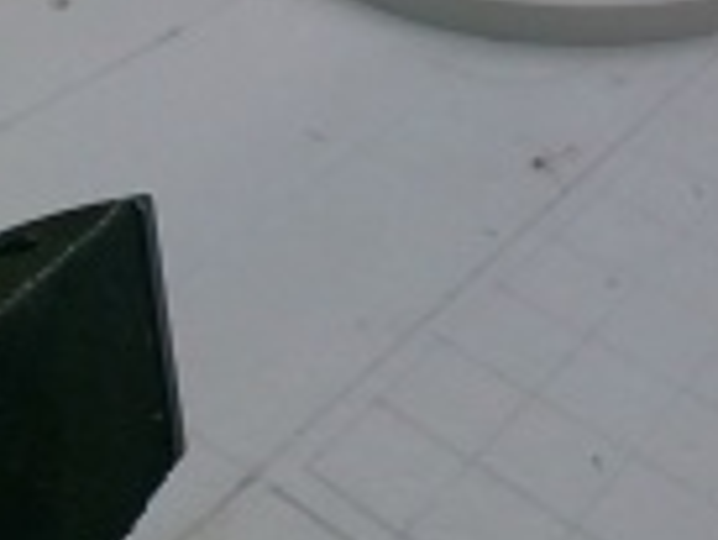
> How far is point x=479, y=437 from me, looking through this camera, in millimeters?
222mm
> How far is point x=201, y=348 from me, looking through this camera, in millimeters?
246mm
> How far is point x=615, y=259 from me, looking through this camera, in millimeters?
253mm
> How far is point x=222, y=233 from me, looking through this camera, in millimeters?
270mm
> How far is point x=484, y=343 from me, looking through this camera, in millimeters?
239mm
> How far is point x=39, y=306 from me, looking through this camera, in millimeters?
82mm
